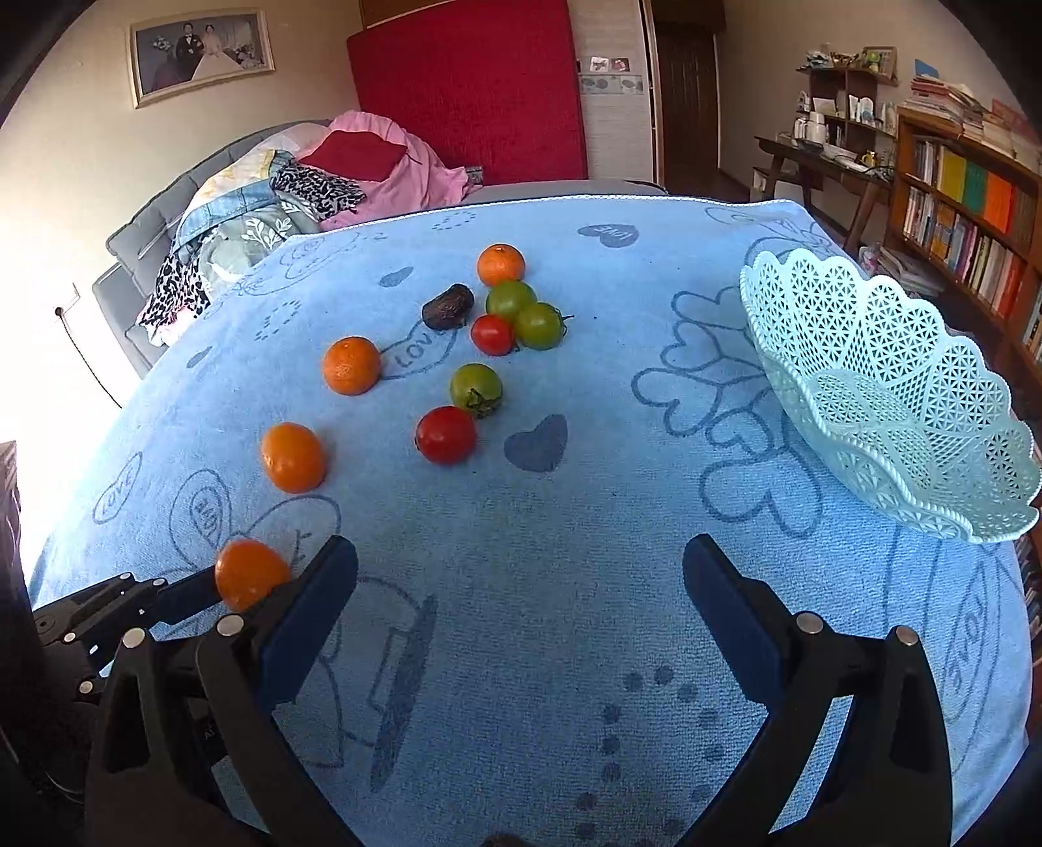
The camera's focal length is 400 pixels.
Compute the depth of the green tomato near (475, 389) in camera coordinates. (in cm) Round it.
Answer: 21 cm
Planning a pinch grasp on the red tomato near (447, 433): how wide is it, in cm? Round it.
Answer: 3 cm
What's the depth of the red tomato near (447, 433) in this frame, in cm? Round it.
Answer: 19 cm
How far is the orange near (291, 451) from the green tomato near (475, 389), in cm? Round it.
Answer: 10 cm
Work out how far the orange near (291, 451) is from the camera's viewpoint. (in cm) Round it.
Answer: 19 cm
